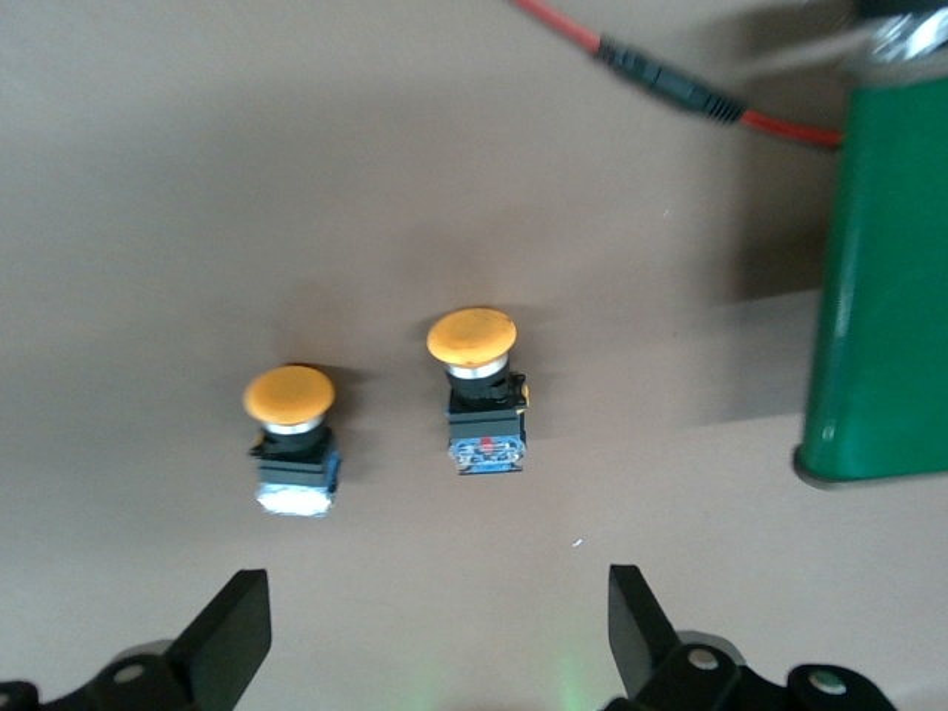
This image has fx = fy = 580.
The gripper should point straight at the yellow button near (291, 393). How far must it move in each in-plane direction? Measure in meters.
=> 0.077m left and 0.038m up
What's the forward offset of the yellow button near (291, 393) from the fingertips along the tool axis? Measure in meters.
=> approx. 0.106m
